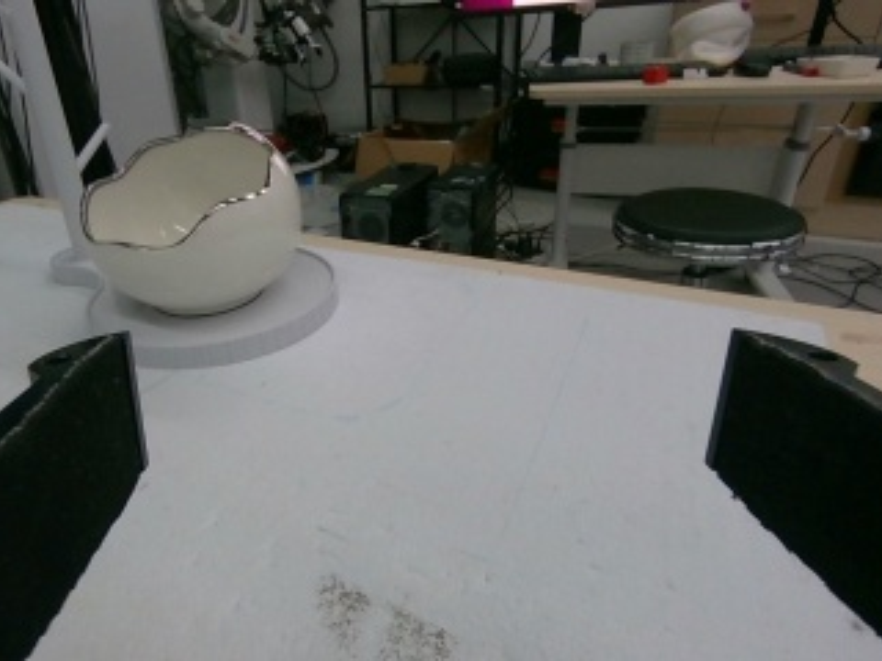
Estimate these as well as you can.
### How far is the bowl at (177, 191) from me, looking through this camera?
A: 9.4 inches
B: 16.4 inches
B

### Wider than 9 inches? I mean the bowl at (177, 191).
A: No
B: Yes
A

